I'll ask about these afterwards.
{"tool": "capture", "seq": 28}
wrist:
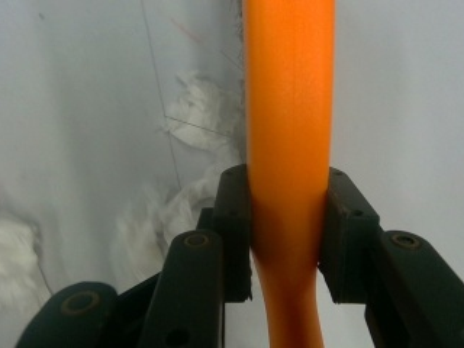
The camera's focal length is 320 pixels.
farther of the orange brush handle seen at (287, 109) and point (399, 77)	Point (399, 77)
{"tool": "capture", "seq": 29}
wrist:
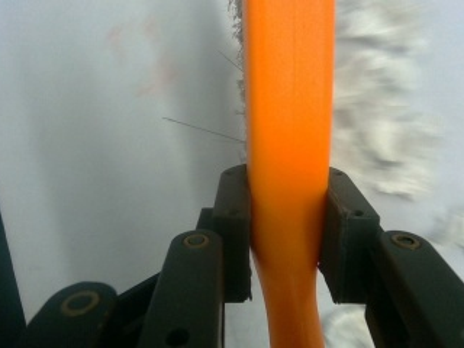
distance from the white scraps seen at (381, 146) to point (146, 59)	15.5 centimeters
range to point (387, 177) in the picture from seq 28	15.9 centimeters
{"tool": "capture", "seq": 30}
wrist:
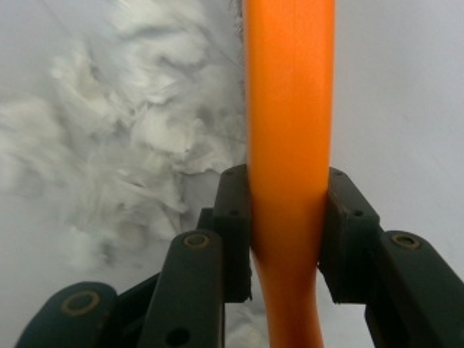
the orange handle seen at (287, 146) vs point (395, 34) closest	The orange handle seen at (287, 146)
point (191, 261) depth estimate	6.6 centimeters
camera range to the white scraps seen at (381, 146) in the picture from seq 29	18.8 centimeters
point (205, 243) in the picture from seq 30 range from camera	7.2 centimeters
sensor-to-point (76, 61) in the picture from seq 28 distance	16.1 centimeters
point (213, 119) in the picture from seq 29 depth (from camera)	19.3 centimeters
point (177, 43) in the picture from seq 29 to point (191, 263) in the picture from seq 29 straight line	17.0 centimeters
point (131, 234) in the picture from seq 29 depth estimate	18.6 centimeters
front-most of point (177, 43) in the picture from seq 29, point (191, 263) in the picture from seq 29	Point (191, 263) in the picture from seq 29
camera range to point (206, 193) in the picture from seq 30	16.6 centimeters
